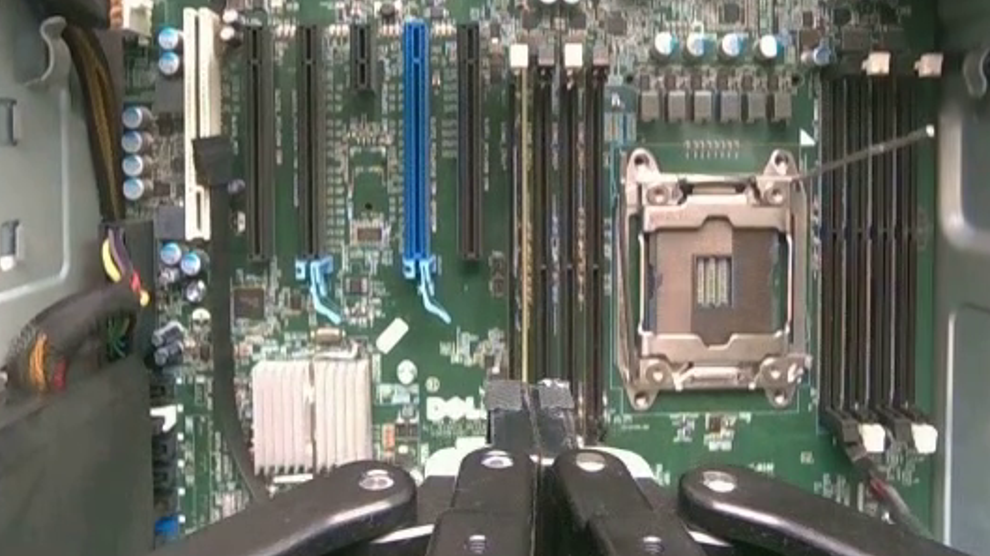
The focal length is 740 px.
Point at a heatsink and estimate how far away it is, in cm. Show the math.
Position in the image: (309, 412)
Endpoints: (252, 416), (370, 409)
Size in pixels = √((370 − 252)² + (416 − 409)²) = 118 px
Real size ≈ 4.6 cm
Depth = focal length × real size ÷ size in pixels = 740 × 4.6 ÷ 118 = 28.8 cm
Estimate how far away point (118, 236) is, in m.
0.266
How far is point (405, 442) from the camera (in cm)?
29.7
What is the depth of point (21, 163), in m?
0.240
